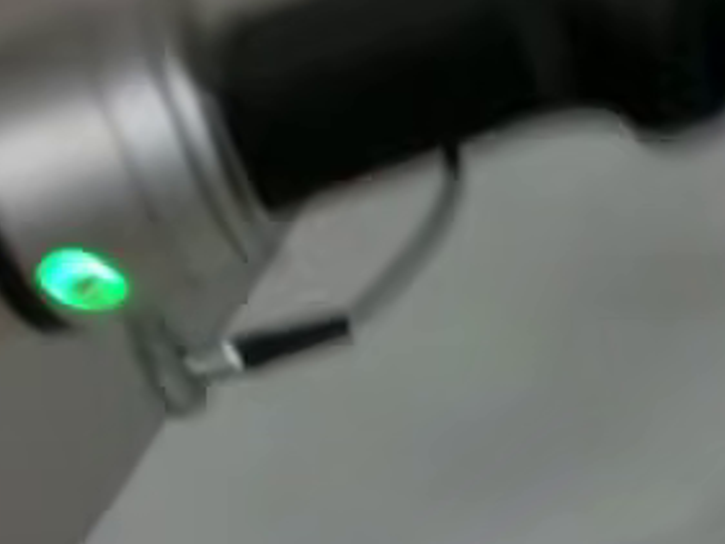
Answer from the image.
Seen from the camera, the surface at 305,465 lies at a depth of 649 mm.
Taking depth into account, the surface at 687,228 and the surface at 305,534 are 198 mm apart.
Judging by eye, the surface at 336,455 is 636 mm from the camera.
Of the surface at 687,228 and the surface at 375,403, the one farther from the camera is the surface at 375,403.
The distance between the lens and the surface at 254,398 is 721 mm.
The surface at 375,403 and the surface at 305,465 are 42 mm apart.
The surface at 530,470 is at a depth of 531 mm.
Looking through the camera, the surface at 305,534 is about 618 mm away.
